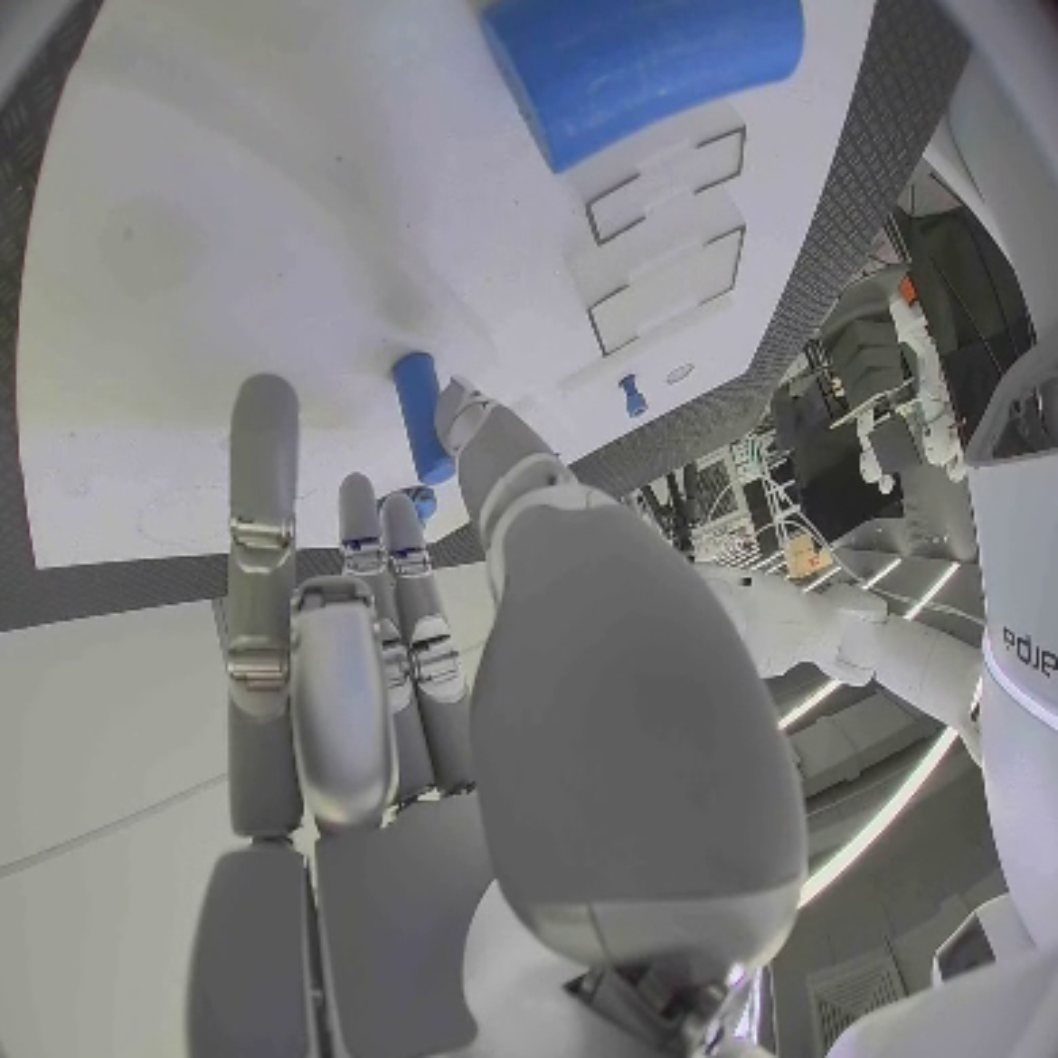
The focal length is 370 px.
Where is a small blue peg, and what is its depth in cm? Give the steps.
Position in the image: (419, 413)
Opposite edges: (409, 353), (441, 482)
Apparent size = sqrt((441 - 409)^2 + (482 - 353)^2) = 133 px
Real size ≈ 4.6 cm
Depth = focal length * real size / apparent size = 370 * 4.6 / 133 = 12.8 cm
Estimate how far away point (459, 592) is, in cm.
123.9
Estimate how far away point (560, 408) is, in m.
0.227
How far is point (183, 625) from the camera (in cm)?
79.4
